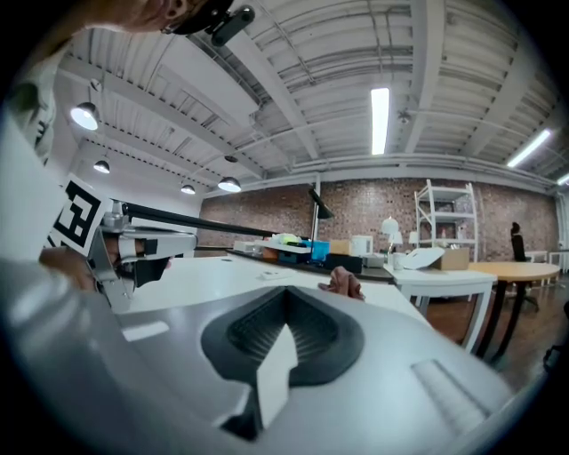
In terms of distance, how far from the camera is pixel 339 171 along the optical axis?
9.486 ft

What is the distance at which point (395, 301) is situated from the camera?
0.261 m

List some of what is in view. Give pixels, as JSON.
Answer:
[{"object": "cloth", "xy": [342, 283]}]

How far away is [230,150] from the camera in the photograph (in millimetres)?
2890

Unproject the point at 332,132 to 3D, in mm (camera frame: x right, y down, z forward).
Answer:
(874, -1700, 2217)

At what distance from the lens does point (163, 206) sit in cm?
401.0

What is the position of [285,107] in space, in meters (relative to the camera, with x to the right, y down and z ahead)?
(-0.007, -1.626, 1.577)

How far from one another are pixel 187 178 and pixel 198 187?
0.895m

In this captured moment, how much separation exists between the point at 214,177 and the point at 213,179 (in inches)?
3.03

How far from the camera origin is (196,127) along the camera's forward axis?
6.874 ft

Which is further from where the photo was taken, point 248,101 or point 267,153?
point 267,153

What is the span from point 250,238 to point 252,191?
1.511 metres

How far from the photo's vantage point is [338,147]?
102.53 inches

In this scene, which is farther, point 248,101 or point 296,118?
point 296,118

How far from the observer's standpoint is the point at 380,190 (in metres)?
2.409

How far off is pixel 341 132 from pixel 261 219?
2907mm

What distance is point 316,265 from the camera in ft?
2.510

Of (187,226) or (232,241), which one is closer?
(187,226)
